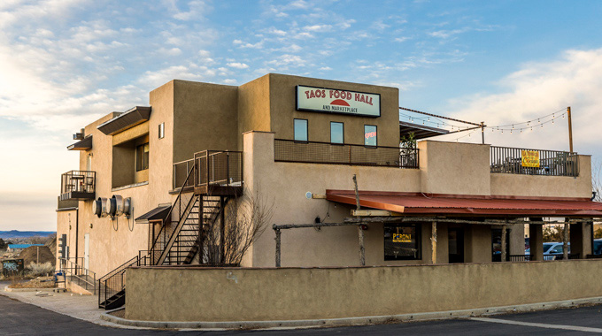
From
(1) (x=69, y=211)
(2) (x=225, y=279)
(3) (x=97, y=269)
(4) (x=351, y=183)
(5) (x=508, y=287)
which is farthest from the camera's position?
(1) (x=69, y=211)

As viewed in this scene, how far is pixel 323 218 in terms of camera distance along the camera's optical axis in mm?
22141

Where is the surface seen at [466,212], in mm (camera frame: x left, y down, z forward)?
(-5592, 1514, 21031)

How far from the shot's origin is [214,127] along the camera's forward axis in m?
26.4

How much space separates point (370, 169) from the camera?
23219 mm

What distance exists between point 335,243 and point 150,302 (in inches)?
307

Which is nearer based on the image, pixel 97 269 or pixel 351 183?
pixel 351 183

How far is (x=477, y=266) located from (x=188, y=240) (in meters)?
9.74

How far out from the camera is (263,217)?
20.9 m

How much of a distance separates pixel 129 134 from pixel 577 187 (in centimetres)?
2155

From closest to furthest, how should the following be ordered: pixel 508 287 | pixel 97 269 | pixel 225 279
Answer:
pixel 225 279, pixel 508 287, pixel 97 269

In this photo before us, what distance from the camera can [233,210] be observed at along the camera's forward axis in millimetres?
21641

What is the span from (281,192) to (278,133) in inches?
199

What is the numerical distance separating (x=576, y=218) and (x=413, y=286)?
1365 centimetres

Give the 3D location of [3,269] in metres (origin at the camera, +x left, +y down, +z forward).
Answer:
(22.60, 7.71, 47.25)

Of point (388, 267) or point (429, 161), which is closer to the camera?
point (388, 267)

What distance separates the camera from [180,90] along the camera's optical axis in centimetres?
2547

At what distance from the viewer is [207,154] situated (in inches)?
828

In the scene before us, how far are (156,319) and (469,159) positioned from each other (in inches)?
573

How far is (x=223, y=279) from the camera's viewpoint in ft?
53.2

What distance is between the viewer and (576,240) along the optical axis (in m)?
29.1

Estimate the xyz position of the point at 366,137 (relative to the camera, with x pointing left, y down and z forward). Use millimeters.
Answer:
(-2952, -1386, 28172)

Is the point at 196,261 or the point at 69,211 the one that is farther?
the point at 69,211
